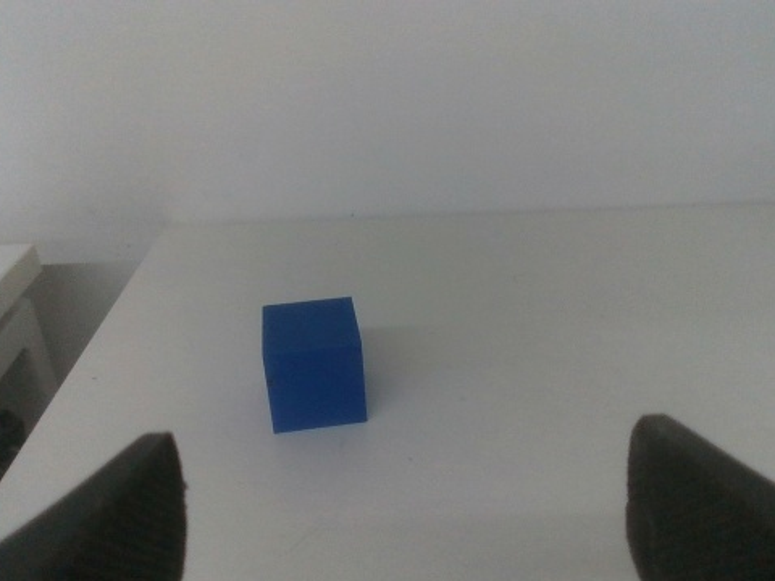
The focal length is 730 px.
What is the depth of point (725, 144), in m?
0.60
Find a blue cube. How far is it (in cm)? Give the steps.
Location: (315, 363)
Opposite edges: (307, 302), (320, 426)
Apparent size = √((320 − 307)² + (426 − 302)²) = 125 px
Actual size ≈ 6.6 cm
Depth = focal length × actual size ÷ apparent size = 730 × 6.6 ÷ 125 = 38.5 cm
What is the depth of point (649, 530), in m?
0.11
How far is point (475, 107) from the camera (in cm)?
59.2
